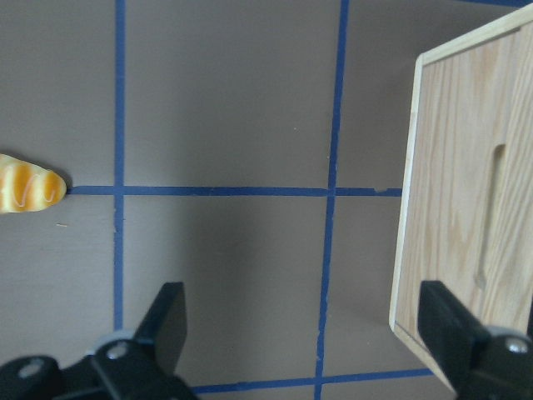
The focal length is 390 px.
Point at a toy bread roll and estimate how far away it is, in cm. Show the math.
Pixel: (30, 187)
Endpoints: (33, 164), (33, 211)
Span in the image = 211 − 164 = 47 px
True span ≈ 4.2 cm
Distance from the camera = focal length × true span / span in the image = 390 × 4.2 / 47 = 34.9 cm
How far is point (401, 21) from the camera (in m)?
0.405
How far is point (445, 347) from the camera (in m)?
0.122
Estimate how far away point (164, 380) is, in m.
0.082
